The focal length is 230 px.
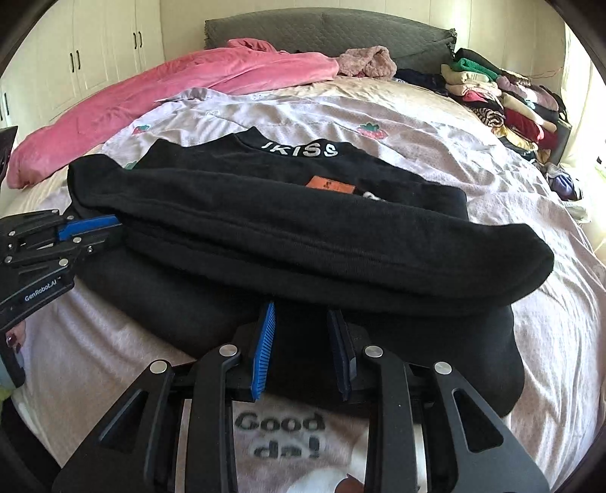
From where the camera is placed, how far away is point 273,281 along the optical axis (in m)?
0.122

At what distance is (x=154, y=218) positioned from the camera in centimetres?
13.9

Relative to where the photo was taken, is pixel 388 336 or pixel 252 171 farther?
pixel 252 171

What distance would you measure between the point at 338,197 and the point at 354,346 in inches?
3.46

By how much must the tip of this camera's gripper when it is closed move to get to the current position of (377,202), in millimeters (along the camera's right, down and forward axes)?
(45, -64, 4)

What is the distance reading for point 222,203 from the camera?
139 mm

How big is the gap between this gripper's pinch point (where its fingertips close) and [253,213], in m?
0.064

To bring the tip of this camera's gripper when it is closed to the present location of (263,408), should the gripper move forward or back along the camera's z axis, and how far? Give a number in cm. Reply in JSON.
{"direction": "back", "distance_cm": 3.6}

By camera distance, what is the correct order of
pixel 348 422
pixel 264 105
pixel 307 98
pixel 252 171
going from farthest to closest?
pixel 307 98 → pixel 264 105 → pixel 252 171 → pixel 348 422

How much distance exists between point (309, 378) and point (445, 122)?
0.770 meters

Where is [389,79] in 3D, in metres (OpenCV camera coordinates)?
(0.582, -1.114, 1.154)

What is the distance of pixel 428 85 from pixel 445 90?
15.7 centimetres

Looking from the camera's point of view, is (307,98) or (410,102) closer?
(307,98)

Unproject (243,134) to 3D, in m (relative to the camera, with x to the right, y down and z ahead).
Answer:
(-0.077, -0.152, 0.278)

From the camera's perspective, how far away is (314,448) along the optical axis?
8.0cm

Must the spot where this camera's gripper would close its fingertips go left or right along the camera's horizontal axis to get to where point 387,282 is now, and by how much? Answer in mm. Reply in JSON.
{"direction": "right", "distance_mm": 42}

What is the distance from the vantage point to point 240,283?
0.124 meters

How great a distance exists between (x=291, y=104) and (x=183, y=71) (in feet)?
1.806

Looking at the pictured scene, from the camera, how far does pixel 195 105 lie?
486 millimetres

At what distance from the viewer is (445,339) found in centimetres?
10.7

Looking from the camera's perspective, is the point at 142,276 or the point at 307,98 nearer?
the point at 142,276

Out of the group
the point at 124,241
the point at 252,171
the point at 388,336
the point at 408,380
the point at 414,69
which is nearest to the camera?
the point at 408,380

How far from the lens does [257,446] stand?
0.079 metres

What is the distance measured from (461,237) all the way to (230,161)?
9.32 inches

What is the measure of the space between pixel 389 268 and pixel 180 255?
0.405 feet

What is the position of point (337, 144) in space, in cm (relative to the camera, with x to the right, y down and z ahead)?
(4.5, -12.8, 26.5)

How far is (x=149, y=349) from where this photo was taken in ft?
0.348
